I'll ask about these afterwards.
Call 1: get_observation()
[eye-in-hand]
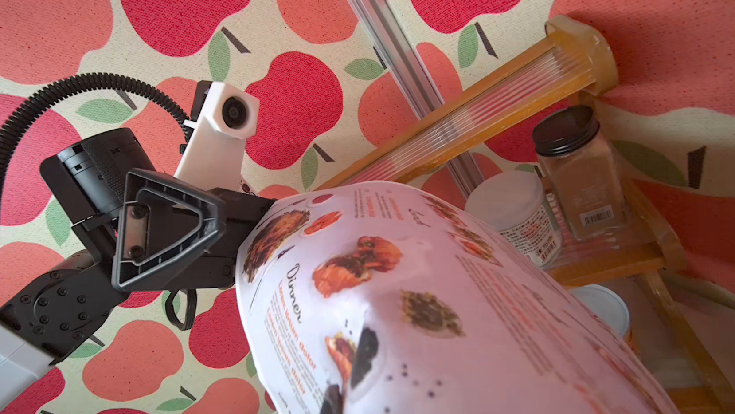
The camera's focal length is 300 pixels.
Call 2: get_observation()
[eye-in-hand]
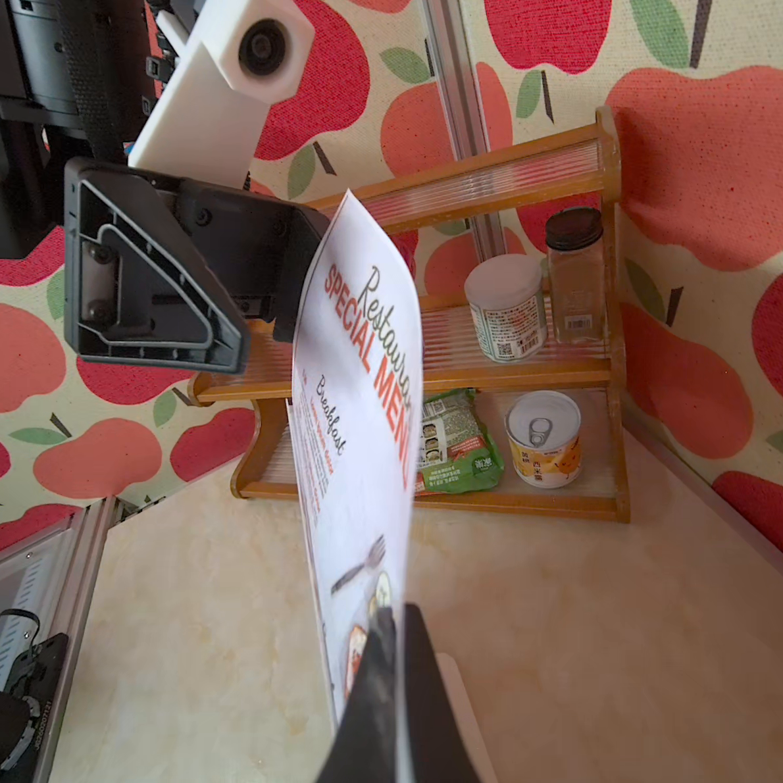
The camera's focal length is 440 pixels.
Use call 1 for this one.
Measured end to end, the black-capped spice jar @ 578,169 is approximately 10.6 cm.
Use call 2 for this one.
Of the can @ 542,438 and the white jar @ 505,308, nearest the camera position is the white jar.
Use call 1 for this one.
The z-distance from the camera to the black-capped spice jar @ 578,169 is 24.0 cm.
